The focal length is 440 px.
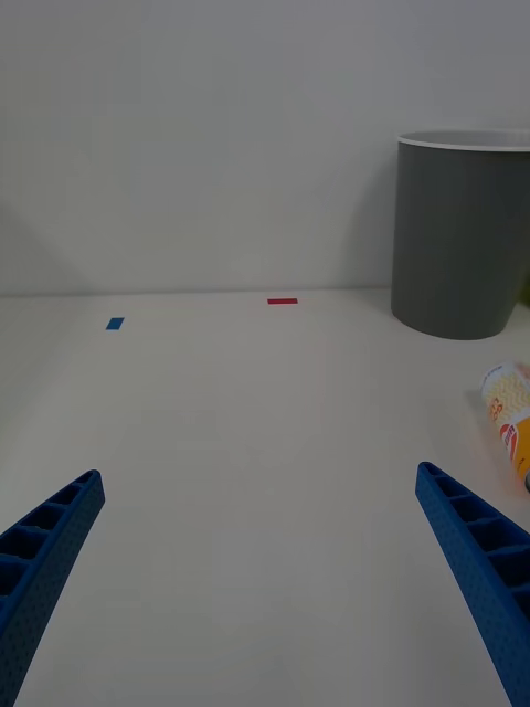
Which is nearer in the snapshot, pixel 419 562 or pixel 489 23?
pixel 419 562

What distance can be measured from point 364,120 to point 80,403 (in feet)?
1.651

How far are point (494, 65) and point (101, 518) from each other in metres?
0.681

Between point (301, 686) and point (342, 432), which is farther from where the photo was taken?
point (342, 432)

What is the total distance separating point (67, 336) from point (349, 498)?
16.91 inches

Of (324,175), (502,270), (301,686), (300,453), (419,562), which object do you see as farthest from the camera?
(324,175)

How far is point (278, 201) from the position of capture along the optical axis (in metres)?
0.625

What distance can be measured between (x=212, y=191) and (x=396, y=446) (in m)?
0.431

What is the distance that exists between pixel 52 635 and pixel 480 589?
26.8 cm

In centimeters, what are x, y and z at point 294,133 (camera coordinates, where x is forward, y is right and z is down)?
(57.8, 4.1, -29.9)

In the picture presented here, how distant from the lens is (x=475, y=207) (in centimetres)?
46.1

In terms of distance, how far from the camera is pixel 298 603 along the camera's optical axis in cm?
27.5

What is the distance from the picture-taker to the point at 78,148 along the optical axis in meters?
0.576

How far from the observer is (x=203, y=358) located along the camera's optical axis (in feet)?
1.737

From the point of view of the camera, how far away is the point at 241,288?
2.278 feet

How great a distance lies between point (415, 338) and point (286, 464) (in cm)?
28.6

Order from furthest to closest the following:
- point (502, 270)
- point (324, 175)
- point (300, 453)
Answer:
point (324, 175)
point (502, 270)
point (300, 453)

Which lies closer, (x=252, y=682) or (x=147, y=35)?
(x=252, y=682)

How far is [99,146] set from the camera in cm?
57.7

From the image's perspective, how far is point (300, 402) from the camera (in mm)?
451

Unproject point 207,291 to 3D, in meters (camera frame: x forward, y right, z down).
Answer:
(0.695, -0.090, -0.104)

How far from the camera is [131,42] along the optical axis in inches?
20.36

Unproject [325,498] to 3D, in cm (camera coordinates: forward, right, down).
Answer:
(34.5, 4.9, 11.4)
